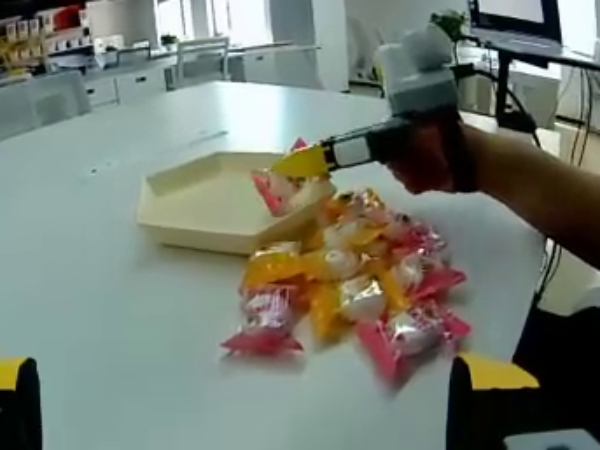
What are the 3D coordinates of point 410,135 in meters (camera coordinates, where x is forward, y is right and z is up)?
(0.300, 0.096, 0.073)

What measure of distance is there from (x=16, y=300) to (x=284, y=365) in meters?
0.244

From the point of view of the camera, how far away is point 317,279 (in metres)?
0.269

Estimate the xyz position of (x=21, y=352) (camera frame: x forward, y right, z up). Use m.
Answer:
(0.206, -0.200, -0.105)

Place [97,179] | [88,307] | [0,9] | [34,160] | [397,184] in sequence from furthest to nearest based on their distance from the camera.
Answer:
[0,9] > [34,160] > [97,179] > [397,184] > [88,307]

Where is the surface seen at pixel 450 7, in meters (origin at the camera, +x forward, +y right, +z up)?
(3.710, 1.976, 2.557)

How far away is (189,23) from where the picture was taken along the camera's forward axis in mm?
5190

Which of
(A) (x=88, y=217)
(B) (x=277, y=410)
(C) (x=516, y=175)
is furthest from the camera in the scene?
(A) (x=88, y=217)

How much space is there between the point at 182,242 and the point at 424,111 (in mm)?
243

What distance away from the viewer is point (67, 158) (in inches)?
23.77

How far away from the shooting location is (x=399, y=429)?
0.175m

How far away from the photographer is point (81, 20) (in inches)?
202.77

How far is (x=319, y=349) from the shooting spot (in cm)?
23.2

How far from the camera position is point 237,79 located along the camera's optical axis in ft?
9.783

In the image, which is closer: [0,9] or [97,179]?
[97,179]

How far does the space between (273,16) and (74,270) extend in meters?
4.470

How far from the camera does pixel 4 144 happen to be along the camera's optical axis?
0.775 meters

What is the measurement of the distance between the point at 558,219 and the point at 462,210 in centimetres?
11.4

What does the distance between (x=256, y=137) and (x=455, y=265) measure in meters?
0.444

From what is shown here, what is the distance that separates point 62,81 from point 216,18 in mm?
5080

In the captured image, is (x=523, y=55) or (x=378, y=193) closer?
(x=378, y=193)

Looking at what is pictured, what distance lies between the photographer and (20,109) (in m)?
0.849
